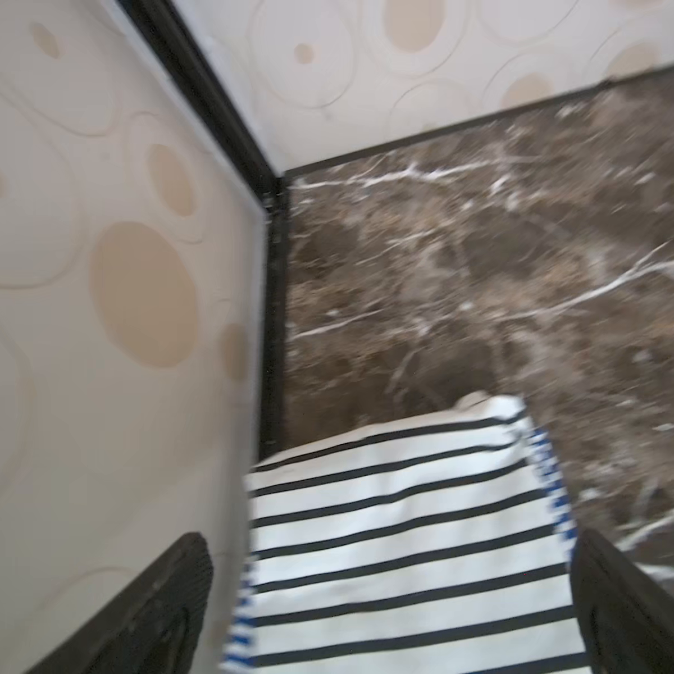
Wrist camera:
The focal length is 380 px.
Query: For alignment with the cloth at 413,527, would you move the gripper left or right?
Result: Right.
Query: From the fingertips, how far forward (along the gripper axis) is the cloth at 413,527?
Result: 97 millimeters.
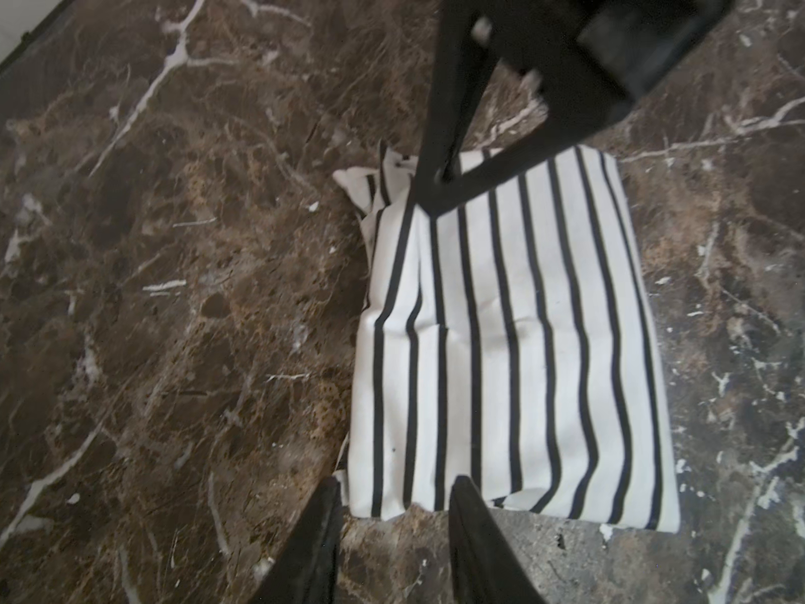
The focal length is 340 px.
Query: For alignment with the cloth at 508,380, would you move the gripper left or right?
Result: Right.
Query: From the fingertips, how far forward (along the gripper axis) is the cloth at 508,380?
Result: 83 millimeters.
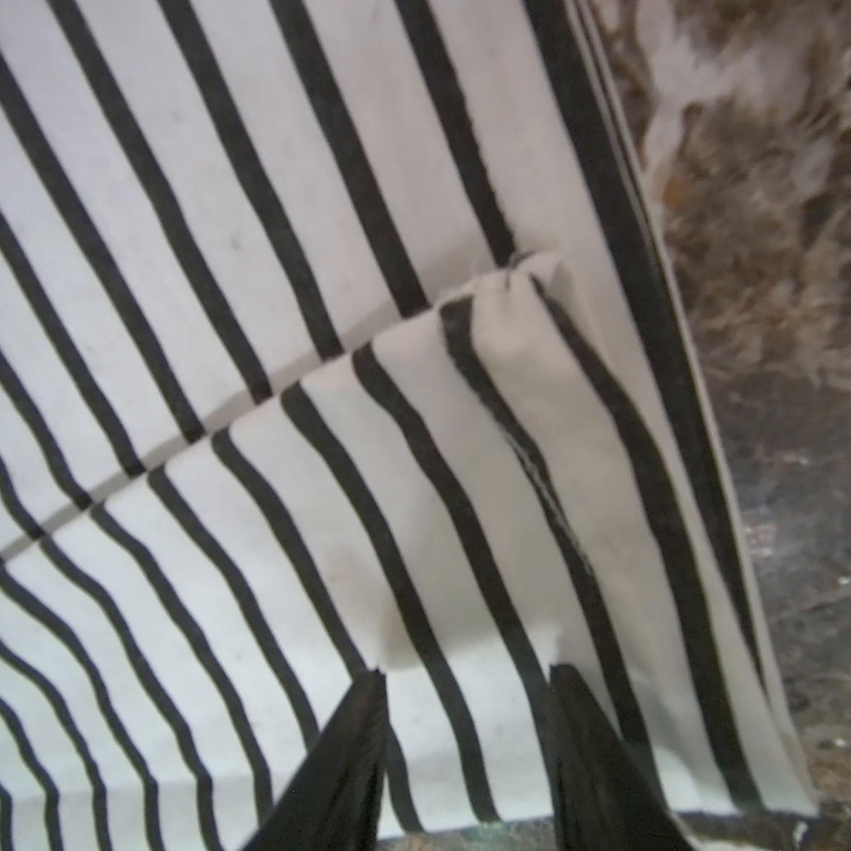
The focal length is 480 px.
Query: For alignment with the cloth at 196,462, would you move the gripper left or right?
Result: Left.
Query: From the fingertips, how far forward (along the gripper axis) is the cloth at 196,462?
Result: 25 millimeters.
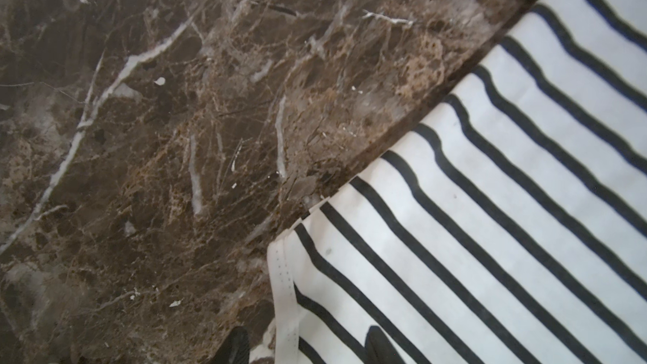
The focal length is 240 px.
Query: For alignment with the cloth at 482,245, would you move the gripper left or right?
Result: Right.
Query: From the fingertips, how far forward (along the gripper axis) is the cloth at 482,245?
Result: 30 millimeters.
